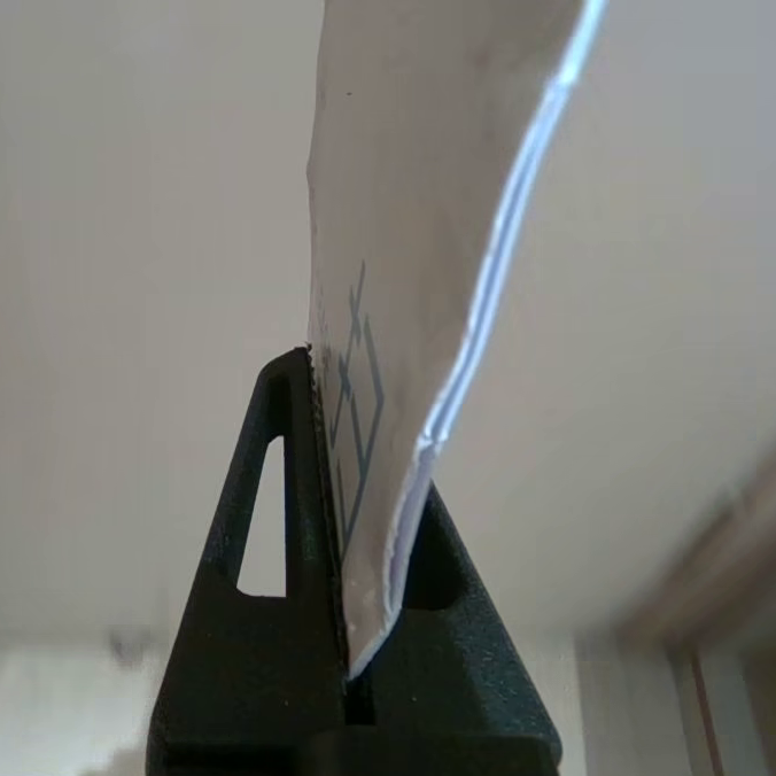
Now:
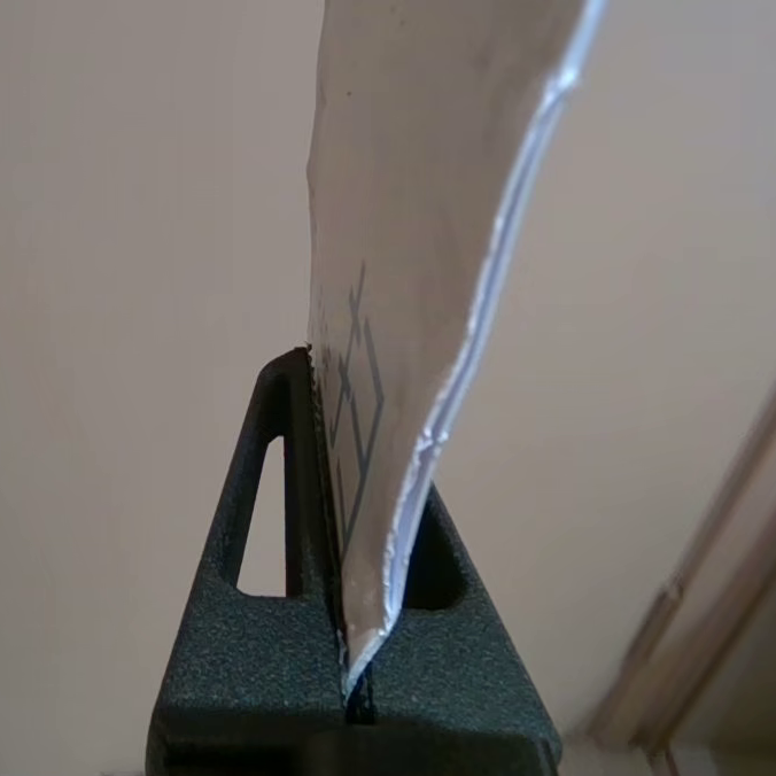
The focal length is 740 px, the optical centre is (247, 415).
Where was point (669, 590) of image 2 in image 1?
[736, 502]
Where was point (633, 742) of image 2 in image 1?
[661, 652]
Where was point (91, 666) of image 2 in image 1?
[101, 529]
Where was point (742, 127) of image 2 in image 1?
out of view
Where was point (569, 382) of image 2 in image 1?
[680, 249]
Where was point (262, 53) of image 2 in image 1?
out of view
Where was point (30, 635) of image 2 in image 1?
[37, 492]
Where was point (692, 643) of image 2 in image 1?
[752, 560]
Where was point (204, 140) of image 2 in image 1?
out of view
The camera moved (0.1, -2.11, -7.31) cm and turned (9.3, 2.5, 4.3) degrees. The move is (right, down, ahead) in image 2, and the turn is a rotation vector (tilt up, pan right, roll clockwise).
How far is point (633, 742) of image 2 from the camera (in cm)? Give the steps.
Same point in image 1: (661, 652)
Lens distortion: small
Without the rotation = (661, 652) rotated by (-9.3, -2.5, -4.3) degrees = (666, 752)
Parallax in x = 666 - 633 = 33 px
Pixels from centre = 666 - 247 = 419 px
Depth = (focal length · move right - pixels from centre · move ahead) / parallax = (740 · 0.1 - 419 · (-7.31)) / 33 = (74 - (-3062.89)) / 33 = 3136.89 / 33 = 95.1 cm
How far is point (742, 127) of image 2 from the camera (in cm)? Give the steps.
Same point in image 1: out of view, so can't triangulate
Depth by eye ≈ 42.9 cm
